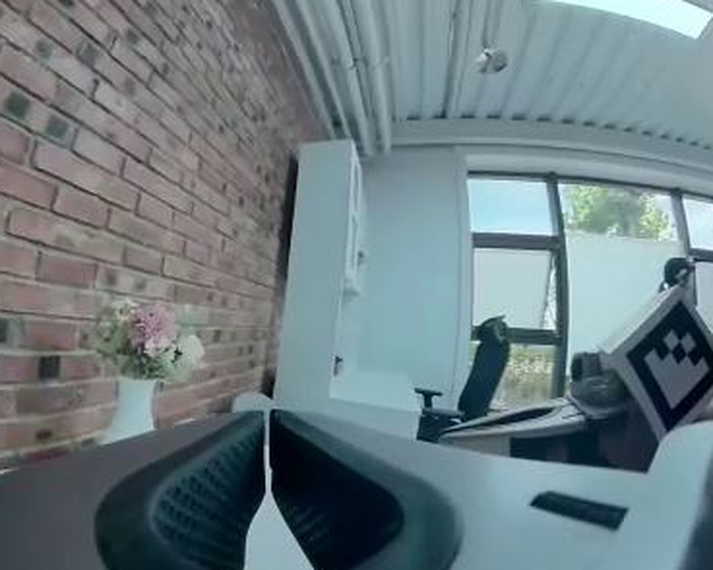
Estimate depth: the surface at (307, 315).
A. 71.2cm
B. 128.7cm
B
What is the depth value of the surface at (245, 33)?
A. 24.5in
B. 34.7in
B
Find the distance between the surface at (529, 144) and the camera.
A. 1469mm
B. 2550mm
B
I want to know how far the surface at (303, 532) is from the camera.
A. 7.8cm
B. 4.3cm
A
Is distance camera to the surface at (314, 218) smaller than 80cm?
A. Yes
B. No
B
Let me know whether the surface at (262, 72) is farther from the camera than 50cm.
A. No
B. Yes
B
